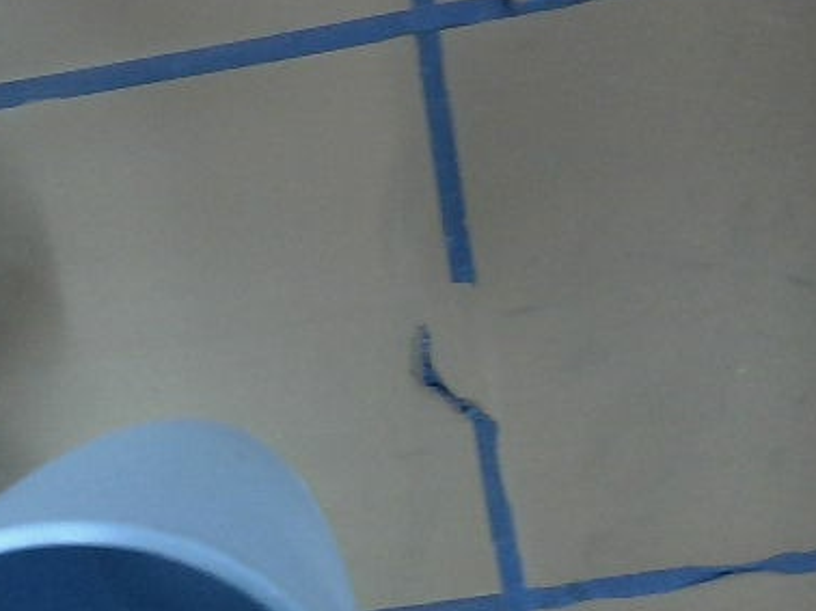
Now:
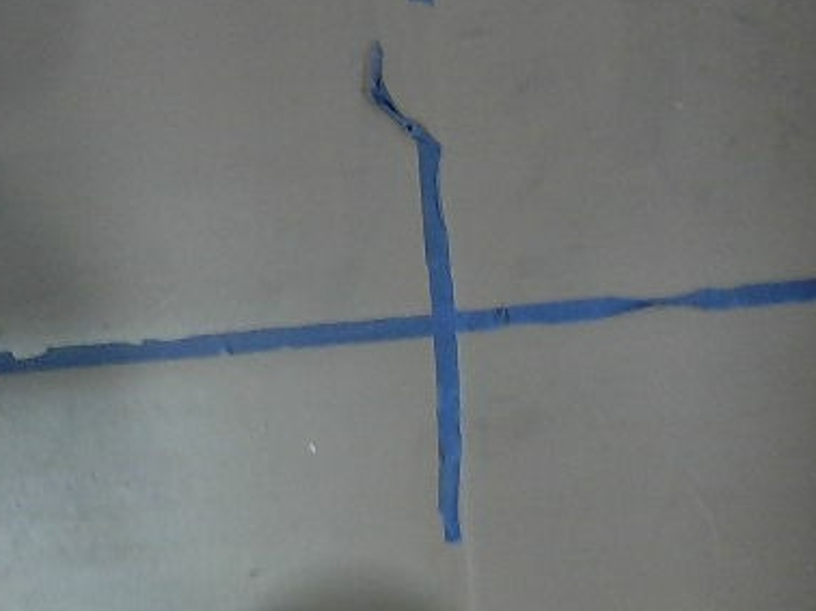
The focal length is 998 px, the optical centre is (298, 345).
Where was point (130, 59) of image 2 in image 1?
[176, 357]
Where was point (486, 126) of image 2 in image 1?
[543, 401]
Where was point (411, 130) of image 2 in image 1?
[465, 410]
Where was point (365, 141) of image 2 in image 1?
[419, 423]
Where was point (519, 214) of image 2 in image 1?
[584, 488]
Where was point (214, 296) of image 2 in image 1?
hidden
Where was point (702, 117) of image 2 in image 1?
[767, 380]
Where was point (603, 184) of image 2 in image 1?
[670, 452]
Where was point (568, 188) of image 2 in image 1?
[634, 459]
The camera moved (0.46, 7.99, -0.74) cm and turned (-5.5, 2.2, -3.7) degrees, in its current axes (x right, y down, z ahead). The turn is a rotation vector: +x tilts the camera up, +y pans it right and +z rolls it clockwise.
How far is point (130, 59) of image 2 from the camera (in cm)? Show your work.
Same point in image 1: (176, 357)
Lens distortion: small
Corrected for the turn = (176, 357) rotated by (5.5, -2.2, 3.7) degrees = (139, 252)
Shift in y = 252 - 59 = 193 px
Pixels from centre = 252 - 345 = -93 px
Depth = (focal length × move down - pixels from centre × move ahead) / shift = (998 × 7.99 - (-93) × (-0.74)) / 193 = (7974.02 - 68.82) / 193 = 7905.2 / 193 = 41.0 cm
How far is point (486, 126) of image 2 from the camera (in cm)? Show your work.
Same point in image 1: (543, 401)
Lens distortion: small
Corrected for the turn = (543, 401) rotated by (5.5, -2.2, 3.7) degrees = (501, 319)
Shift in y = 319 - 126 = 193 px
Pixels from centre = 319 - 345 = -26 px
Depth = (focal length × move down - pixels from centre × move ahead) / shift = (998 × 7.99 - (-26) × (-0.74)) / 193 = (7974.02 - 19.24) / 193 = 7954.78 / 193 = 41.2 cm
